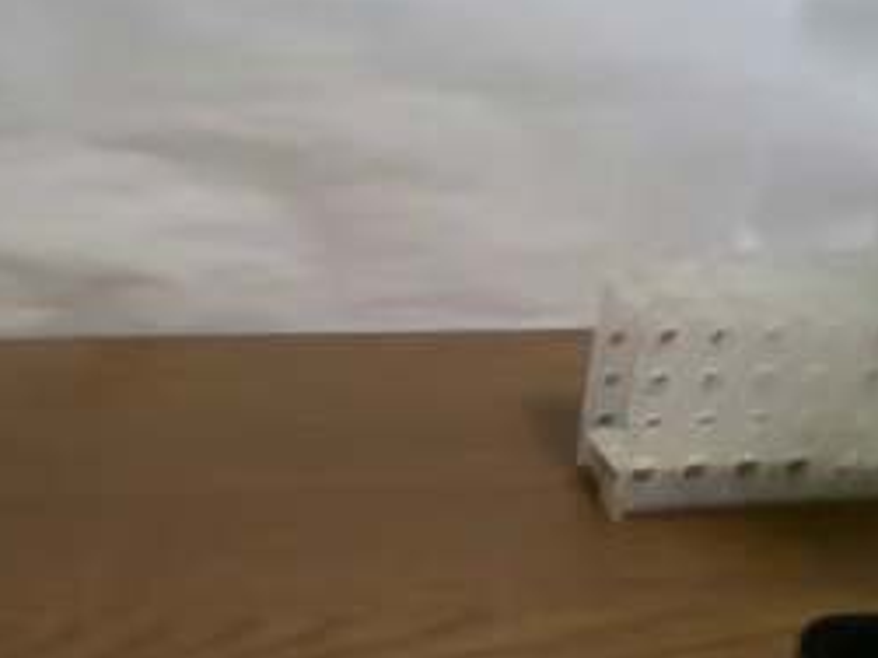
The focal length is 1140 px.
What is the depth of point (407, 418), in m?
0.55
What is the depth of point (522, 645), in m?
0.40
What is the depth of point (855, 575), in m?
0.44
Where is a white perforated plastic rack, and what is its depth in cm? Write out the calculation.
Location: (813, 376)
Edges: (826, 254), (840, 498)
Size in the image = sqrt((840 - 826)**2 + (498 - 254)**2) = 244 px
Real size ~ 10.2 cm
Distance from the camera = focal length * real size / size in the image = 1140 * 10.2 / 244 = 47.7 cm
